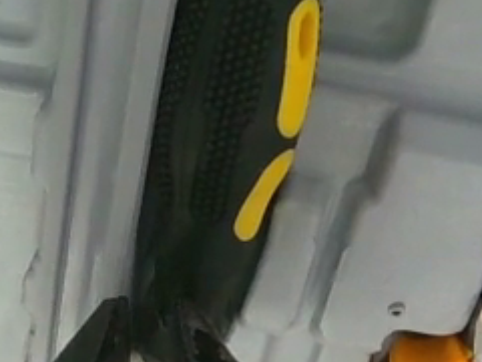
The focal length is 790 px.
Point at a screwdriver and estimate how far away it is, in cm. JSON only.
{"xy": [237, 73], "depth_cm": 12.7}
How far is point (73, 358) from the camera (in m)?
0.11
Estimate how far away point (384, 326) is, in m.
0.15
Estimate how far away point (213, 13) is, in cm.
12.4
